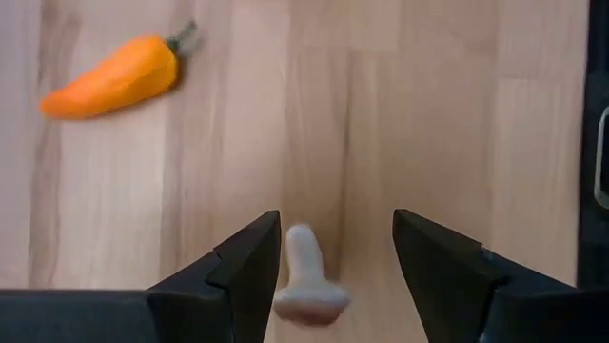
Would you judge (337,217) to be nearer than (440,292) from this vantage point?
No

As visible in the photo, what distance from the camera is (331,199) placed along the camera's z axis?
0.13 meters

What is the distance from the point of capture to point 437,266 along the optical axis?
76 millimetres

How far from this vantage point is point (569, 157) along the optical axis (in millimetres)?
139

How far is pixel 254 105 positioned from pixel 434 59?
0.260 ft

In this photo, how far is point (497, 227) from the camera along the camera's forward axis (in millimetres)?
134

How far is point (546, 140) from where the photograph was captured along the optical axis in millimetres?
138

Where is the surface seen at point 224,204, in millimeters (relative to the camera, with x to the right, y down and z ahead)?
(-33, 12, 121)

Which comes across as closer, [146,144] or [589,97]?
[146,144]

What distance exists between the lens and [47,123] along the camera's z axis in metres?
0.11

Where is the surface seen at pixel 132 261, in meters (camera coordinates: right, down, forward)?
(-0.067, 0.033, 0.117)

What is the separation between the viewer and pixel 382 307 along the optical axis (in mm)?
128

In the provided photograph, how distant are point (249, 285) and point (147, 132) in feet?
0.26

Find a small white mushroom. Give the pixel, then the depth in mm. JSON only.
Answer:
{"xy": [306, 280], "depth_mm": 115}

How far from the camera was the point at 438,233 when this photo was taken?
0.08 metres

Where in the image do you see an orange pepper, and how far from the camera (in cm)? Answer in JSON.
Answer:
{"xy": [115, 77], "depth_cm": 10.6}

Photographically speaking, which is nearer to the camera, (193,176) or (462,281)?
(462,281)

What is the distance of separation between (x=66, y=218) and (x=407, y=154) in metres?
0.14

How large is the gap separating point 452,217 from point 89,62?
158mm
